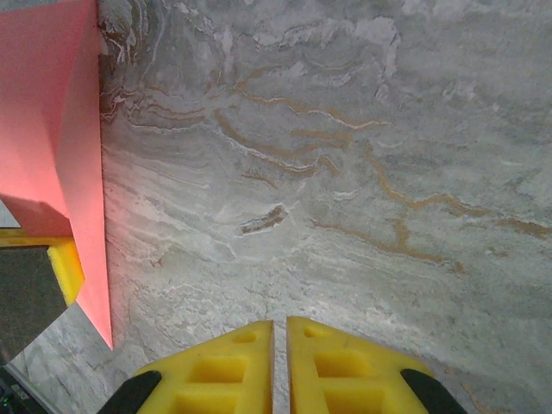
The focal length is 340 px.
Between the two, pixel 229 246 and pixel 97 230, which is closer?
pixel 229 246

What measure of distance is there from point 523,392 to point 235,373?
0.244ft

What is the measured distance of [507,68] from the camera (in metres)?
0.079

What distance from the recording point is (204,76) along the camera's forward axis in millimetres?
140

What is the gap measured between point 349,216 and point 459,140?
0.038 metres

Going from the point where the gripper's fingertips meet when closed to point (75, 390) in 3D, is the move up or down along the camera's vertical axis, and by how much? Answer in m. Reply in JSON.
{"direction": "down", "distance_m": 0.121}

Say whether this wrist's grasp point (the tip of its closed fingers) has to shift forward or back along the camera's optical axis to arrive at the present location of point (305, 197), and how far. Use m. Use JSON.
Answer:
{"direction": "forward", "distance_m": 0.025}

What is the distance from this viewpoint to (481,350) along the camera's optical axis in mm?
90

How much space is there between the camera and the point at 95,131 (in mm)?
197

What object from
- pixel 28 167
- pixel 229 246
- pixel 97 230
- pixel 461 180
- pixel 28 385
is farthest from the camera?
pixel 28 385

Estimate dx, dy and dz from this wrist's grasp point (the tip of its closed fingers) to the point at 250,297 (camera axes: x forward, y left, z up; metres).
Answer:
(0.048, 0.012, -0.002)

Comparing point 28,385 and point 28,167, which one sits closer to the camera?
point 28,167

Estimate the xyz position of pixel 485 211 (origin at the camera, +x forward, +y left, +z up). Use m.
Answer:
(0.085, -0.053, -0.001)

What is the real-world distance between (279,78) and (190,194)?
2.69 inches

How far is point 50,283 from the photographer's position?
0.167 metres

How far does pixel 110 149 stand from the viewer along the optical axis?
0.195 meters

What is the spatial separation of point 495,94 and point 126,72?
168 mm

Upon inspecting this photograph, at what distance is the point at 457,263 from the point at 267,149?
7.3 cm

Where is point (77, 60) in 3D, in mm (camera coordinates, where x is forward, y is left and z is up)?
(182, 109, 80)

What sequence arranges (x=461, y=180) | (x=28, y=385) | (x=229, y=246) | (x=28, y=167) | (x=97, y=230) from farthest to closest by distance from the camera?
(x=28, y=385)
(x=97, y=230)
(x=28, y=167)
(x=229, y=246)
(x=461, y=180)

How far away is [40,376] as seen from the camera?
13.39 inches

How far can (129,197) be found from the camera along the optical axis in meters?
0.189

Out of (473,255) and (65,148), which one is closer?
(473,255)

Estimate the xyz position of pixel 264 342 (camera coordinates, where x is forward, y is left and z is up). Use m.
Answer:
(0.075, 0.003, -0.030)

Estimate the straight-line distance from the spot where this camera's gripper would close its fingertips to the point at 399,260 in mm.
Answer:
41

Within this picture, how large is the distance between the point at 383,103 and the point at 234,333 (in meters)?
0.075

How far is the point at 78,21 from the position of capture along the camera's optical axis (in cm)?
18.1
